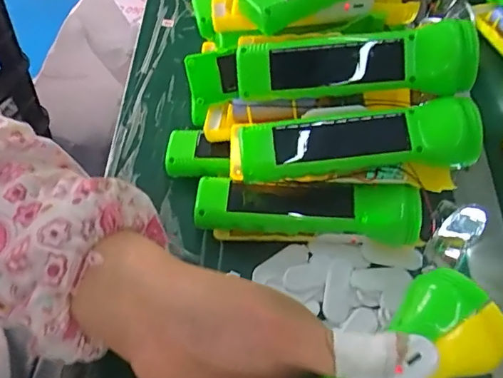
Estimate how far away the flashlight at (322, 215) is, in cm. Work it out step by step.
Edges: (193, 208), (422, 218)
Real size: about 17.0 cm
Apparent size = sqrt((422 - 193)^2 + (218 - 208)^2) = 229 px
Focal length: about 480 px
Depth = focal length * real size / apparent size = 480 * 17.0 / 229 = 35.6 cm
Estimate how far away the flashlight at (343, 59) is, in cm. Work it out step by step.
Edges: (237, 84), (478, 53)
Real size: about 17.0 cm
Apparent size = sqrt((478 - 237)^2 + (84 - 53)^2) = 243 px
Depth = focal length * real size / apparent size = 480 * 17.0 / 243 = 33.6 cm
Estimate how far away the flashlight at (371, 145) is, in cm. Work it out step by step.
Edges: (231, 149), (482, 130)
Real size: about 17.7 cm
Apparent size = sqrt((482 - 231)^2 + (149 - 130)^2) = 252 px
Depth = focal length * real size / apparent size = 480 * 17.7 / 252 = 33.7 cm
